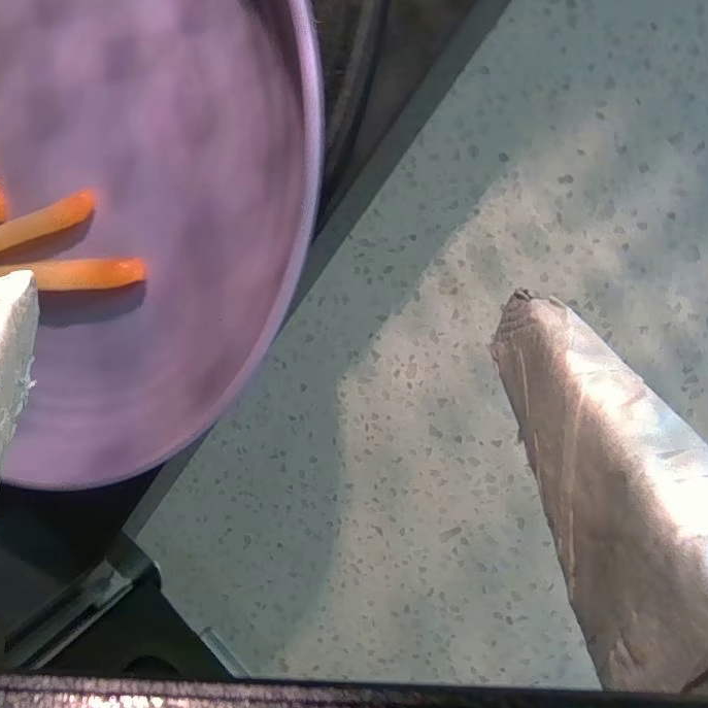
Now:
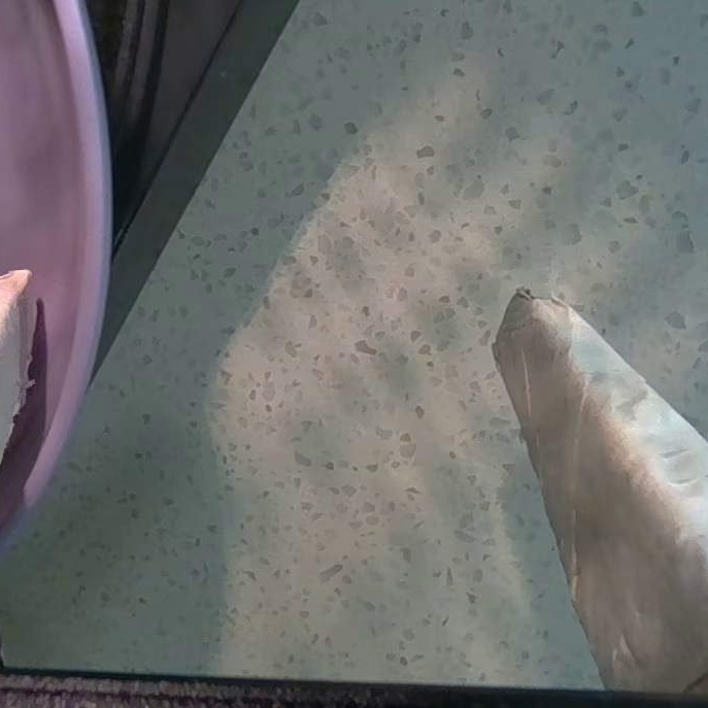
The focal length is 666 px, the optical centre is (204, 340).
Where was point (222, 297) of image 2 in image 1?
[379, 289]
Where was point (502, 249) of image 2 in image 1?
[628, 263]
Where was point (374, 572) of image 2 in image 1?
[490, 536]
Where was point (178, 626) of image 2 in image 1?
[309, 570]
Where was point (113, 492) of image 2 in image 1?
[267, 448]
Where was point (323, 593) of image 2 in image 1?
[441, 551]
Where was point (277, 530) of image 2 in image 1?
[406, 492]
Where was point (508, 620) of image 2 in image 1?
hidden
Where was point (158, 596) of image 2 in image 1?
[294, 542]
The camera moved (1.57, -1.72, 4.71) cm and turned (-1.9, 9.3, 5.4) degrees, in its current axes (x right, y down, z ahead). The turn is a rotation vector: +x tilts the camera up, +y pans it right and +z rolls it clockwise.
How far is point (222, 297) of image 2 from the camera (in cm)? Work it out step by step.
Same point in image 1: (379, 289)
Lens distortion: small
With the camera's turn undone = (379, 289) rotated by (1.9, -9.3, -5.4) degrees = (261, 258)
Disparity in x = 261 - 222 = 39 px
Pixels from centre = 261 - 204 = 57 px
Depth = (focal length * move right - pixels from centre * move ahead) / disparity = (666 * 1.57 - 57 * 4.71) / 39 = (1045.62 - 268.47) / 39 = 777.15 / 39 = 19.9 cm
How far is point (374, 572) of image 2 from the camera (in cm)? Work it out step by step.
Same point in image 1: (490, 536)
Lens distortion: small
With the camera's turn undone = (490, 536) rotated by (1.9, -9.3, -5.4) degrees = (382, 481)
Disparity in y = 481 - 572 = -91 px
Pixels from centre = 481 - 340 = 141 px
Depth = (focal length * move down - pixels from centre * move ahead) / disparity = (666 * (-1.72) - 141 * 4.71) / (-91) = (-1145.52 - 664.11) / (-91) = -1809.63 / (-91) = 19.9 cm
